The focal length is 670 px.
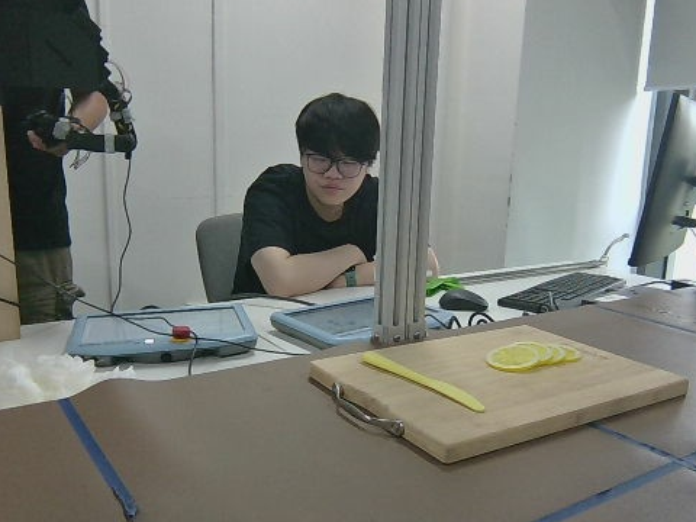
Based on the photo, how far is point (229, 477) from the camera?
0.510m

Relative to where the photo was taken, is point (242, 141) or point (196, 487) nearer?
point (196, 487)

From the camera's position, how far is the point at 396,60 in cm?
76.7

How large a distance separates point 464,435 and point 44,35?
0.983 m

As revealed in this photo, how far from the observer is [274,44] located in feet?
9.021

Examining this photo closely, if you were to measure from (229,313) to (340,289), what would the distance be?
415 mm

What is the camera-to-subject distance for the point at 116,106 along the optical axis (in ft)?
4.214

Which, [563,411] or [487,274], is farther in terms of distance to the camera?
[487,274]

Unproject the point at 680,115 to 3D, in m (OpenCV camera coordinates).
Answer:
(0.604, -0.265, 1.219)

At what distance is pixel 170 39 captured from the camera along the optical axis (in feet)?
8.268

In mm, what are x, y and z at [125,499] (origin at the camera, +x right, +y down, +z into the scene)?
(-158, 170, 476)

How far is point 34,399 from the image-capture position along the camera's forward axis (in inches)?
31.51

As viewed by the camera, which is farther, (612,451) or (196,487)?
(612,451)

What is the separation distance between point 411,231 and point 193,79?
1.993 metres

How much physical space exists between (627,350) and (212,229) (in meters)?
1.276

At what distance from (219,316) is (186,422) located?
2.099 ft

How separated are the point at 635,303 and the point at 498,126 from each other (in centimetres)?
176.6

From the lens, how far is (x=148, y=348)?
3.464ft

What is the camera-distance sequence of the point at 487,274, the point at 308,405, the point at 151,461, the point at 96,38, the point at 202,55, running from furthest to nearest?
the point at 202,55, the point at 487,274, the point at 96,38, the point at 308,405, the point at 151,461

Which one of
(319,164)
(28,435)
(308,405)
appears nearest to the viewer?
(28,435)

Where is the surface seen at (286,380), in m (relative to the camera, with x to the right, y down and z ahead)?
(-0.066, 0.128, 0.716)

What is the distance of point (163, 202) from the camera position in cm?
259.7

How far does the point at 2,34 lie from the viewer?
1108 millimetres
